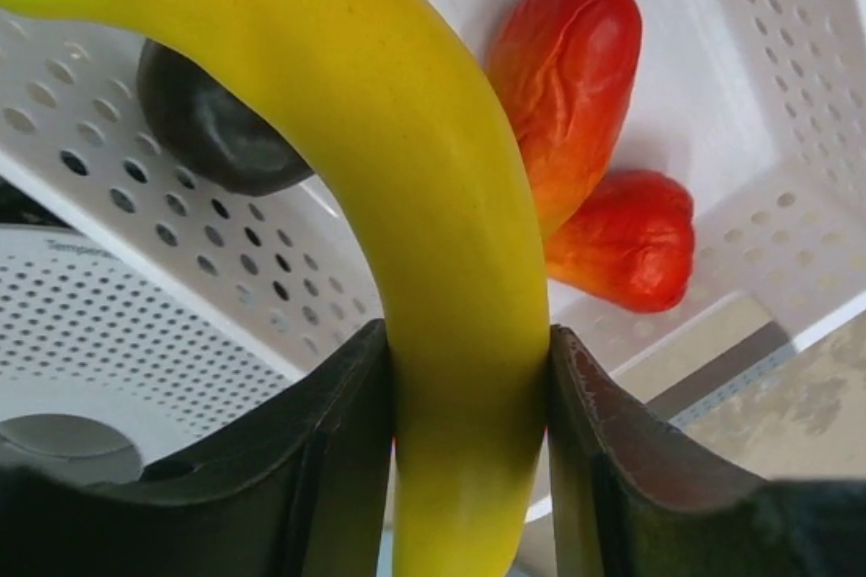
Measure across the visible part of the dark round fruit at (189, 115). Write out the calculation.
Real size: about 5.1 cm
Edge pixels: (137, 72), (281, 191)
Size in pixels = sqrt((281 - 137)^2 + (191 - 72)^2) = 187 px
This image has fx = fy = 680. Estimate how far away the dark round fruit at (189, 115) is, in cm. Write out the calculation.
Depth = focal length * real size / size in pixels = 680 * 5.1 / 187 = 18.5 cm
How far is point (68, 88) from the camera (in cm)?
18.4
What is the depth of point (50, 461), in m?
0.232
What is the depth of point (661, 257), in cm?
26.7
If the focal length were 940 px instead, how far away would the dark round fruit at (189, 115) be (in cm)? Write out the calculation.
Depth = focal length * real size / size in pixels = 940 * 5.1 / 187 = 25.6 cm
